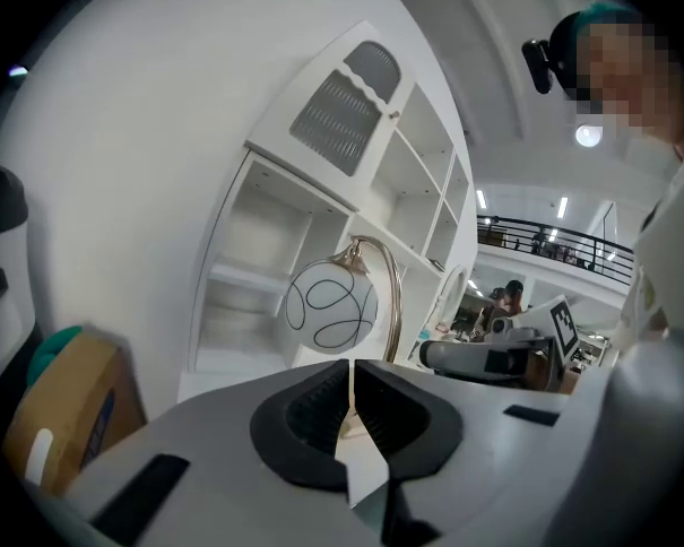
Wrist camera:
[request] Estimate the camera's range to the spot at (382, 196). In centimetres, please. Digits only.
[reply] 79.8
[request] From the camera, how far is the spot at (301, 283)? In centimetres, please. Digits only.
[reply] 20.5
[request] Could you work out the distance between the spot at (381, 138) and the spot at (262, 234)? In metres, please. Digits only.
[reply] 0.472
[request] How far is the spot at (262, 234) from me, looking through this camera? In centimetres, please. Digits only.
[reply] 53.9
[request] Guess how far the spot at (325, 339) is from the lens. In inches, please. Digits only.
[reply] 7.7
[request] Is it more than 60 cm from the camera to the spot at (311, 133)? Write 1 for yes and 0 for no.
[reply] 0
